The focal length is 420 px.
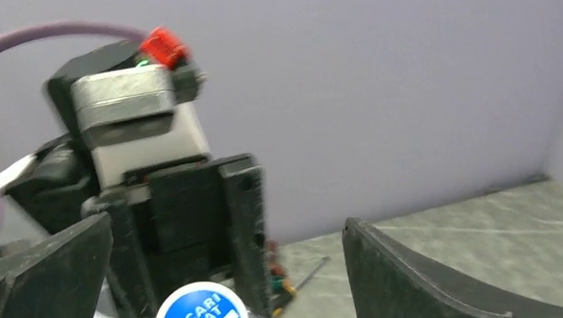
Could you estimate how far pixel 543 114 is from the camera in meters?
0.797

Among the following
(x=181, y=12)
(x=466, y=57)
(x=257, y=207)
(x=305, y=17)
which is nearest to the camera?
(x=257, y=207)

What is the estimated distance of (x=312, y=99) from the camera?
68.9cm

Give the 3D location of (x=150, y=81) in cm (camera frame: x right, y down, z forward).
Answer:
(-6.0, -3.6, 18.7)

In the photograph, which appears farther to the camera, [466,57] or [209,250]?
[466,57]

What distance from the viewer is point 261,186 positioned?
0.228 meters

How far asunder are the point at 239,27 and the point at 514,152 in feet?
1.898

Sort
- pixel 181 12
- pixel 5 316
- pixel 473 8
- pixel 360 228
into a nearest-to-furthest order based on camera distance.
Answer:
pixel 5 316 → pixel 360 228 → pixel 181 12 → pixel 473 8

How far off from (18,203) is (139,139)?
169 millimetres

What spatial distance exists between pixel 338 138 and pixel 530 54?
0.337m

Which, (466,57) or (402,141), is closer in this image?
(466,57)

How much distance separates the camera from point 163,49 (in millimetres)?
202

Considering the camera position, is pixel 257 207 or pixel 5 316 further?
pixel 257 207

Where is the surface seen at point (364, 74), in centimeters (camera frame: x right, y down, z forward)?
(13.0, -13.5, 68.6)

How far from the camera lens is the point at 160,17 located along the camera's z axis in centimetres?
57.9

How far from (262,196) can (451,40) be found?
57.0cm

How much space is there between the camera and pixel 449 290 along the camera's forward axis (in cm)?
8.3

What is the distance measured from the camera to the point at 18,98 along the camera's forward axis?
0.609 metres

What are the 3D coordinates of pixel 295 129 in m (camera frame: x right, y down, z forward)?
(0.023, -0.050, 0.713)

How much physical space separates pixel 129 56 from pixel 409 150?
24.64 inches

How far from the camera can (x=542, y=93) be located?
77.2 cm

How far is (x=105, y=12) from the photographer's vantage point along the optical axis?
56.2cm

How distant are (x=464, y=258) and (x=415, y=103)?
0.276m
